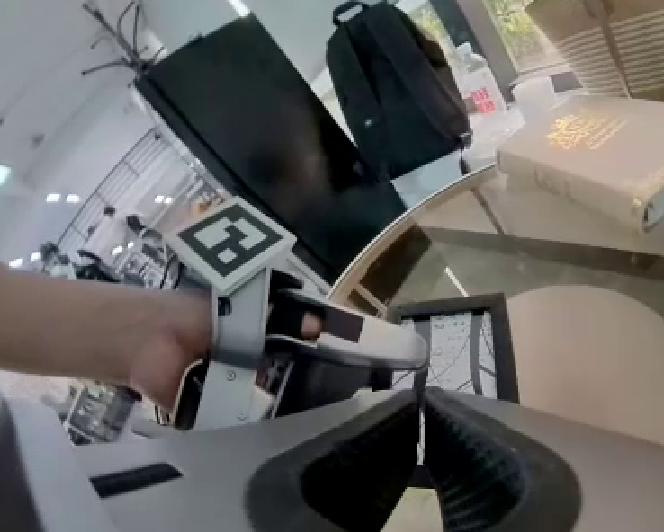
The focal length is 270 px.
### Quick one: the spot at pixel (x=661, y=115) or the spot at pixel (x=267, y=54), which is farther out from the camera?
spot at pixel (x=267, y=54)

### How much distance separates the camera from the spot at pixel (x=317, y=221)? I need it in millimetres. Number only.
943

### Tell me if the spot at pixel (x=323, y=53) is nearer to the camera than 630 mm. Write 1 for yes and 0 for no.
0

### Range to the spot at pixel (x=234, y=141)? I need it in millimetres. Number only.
786

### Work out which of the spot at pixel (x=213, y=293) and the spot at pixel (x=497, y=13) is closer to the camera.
spot at pixel (x=213, y=293)

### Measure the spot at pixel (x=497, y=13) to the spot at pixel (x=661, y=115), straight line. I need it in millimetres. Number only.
780

